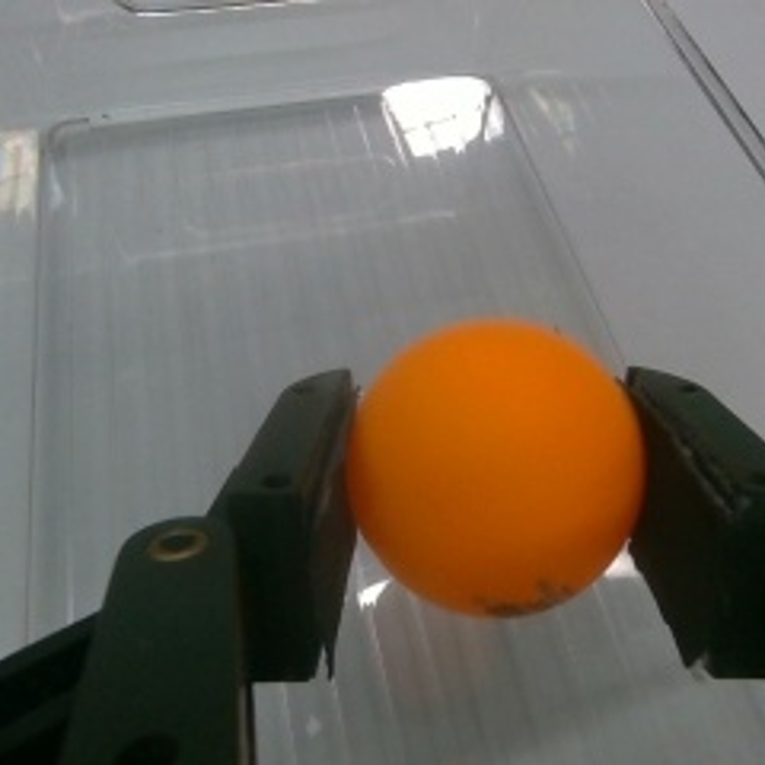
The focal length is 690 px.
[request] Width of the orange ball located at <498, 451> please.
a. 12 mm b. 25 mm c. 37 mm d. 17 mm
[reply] c.
